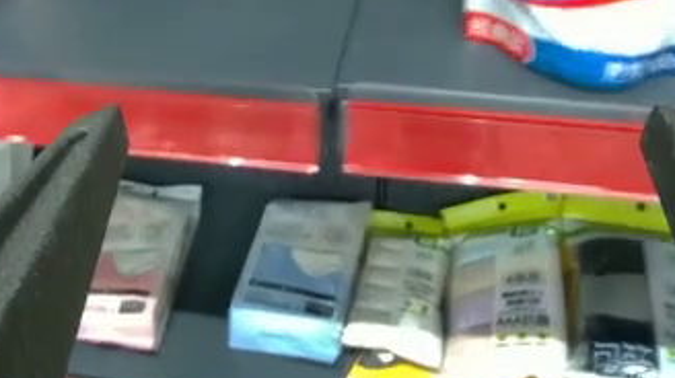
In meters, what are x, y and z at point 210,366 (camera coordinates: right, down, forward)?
(-0.130, 0.181, 0.704)

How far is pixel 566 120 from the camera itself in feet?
1.125

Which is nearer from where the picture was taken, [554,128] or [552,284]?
[554,128]

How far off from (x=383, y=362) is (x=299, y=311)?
99 mm

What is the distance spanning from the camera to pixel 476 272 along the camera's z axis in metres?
0.724

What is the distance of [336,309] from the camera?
0.703 m

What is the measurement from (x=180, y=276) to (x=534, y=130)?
0.527 meters

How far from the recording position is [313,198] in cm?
82.3

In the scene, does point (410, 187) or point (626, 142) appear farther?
point (410, 187)

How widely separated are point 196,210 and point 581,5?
573 mm

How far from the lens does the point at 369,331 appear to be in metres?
0.686

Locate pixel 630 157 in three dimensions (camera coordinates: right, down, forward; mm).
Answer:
(145, -16, 341)

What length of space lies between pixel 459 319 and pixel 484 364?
59 mm

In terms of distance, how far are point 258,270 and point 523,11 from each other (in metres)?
0.458

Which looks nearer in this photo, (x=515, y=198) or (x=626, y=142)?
(x=626, y=142)

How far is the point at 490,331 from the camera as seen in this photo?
2.170 feet

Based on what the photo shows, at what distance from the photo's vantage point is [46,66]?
0.384m

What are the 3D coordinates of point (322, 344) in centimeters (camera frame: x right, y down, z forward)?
(-1.7, 15.5, 69.5)

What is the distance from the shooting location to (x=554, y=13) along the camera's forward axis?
34.0cm

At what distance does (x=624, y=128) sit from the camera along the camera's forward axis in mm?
338

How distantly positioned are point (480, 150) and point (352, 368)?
407 millimetres
